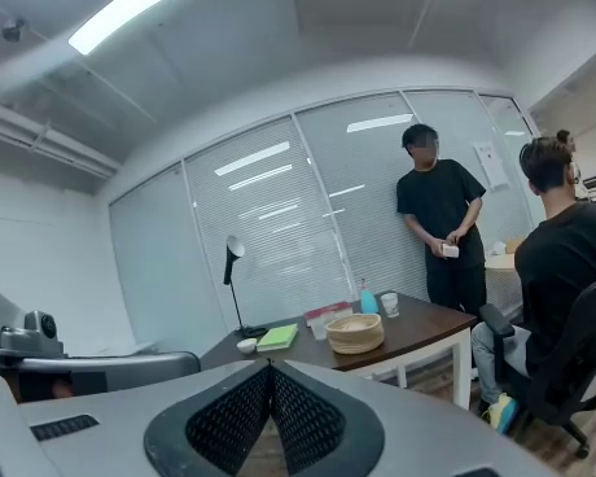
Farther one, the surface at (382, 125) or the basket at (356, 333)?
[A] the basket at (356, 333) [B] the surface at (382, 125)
B
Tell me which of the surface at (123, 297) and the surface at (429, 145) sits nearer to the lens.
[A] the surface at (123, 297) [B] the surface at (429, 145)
B
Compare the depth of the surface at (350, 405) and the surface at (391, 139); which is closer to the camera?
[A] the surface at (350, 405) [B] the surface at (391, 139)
A
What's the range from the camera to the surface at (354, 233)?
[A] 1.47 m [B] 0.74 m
A
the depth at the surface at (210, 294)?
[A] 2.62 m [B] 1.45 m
B
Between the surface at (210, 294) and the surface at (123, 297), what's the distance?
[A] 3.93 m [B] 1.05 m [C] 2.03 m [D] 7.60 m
B
